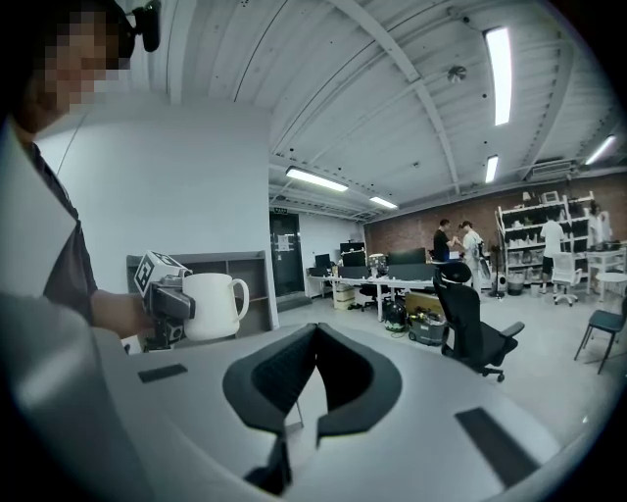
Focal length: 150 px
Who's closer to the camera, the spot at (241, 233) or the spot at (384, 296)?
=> The spot at (241, 233).
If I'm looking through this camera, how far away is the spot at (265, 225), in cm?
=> 114 centimetres.
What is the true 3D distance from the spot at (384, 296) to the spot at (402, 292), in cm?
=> 44 centimetres.
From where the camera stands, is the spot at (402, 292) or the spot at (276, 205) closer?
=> The spot at (402, 292).
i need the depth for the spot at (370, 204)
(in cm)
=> 449 centimetres.
